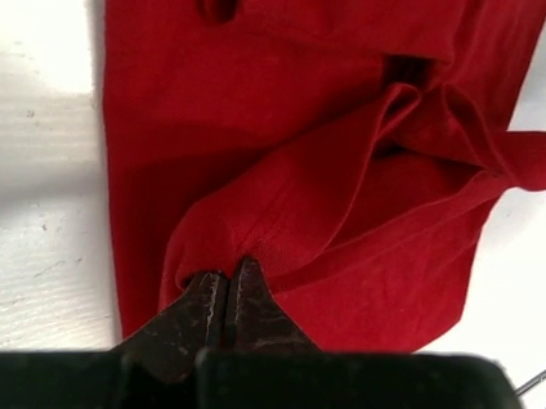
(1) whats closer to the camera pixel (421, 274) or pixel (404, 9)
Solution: Pixel (404, 9).
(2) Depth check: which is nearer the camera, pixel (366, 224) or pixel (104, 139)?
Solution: Pixel (104, 139).
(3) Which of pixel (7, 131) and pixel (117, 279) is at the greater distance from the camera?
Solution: Pixel (117, 279).
